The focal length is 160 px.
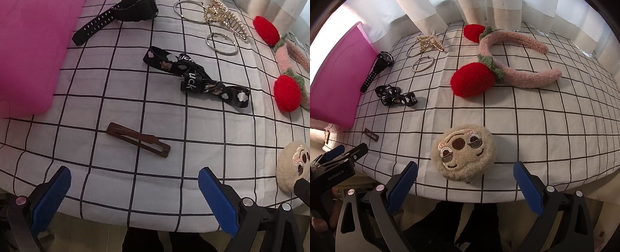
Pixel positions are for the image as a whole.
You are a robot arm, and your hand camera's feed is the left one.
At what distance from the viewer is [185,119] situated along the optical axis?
0.171 m

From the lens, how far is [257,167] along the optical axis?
0.161 m

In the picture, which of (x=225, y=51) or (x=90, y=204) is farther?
(x=225, y=51)

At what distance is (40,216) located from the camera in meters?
0.055

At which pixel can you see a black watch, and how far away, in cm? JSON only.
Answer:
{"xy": [119, 14], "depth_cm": 18.1}

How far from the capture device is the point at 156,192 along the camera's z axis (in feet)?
0.474

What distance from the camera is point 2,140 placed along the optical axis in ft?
0.475

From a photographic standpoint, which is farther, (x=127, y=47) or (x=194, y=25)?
(x=194, y=25)

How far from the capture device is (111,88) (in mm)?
175

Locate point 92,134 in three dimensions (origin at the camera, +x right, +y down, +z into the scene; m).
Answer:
(-0.066, 0.009, 0.159)

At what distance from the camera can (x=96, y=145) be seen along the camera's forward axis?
15.6 centimetres

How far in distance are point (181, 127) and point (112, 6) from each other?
20.6 cm

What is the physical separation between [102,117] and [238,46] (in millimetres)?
233

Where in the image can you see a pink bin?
[0, 35]

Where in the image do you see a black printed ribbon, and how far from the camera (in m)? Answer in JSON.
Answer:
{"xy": [197, 76], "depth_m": 0.161}

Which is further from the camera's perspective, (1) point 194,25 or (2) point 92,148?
(1) point 194,25

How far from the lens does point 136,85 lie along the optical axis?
178 millimetres

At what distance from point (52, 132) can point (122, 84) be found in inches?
3.98

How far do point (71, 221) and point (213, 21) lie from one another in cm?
96.0

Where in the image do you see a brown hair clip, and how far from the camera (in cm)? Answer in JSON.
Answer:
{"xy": [138, 140], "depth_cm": 15.8}

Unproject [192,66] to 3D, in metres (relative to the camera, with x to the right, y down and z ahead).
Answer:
(0.043, -0.065, 0.165)
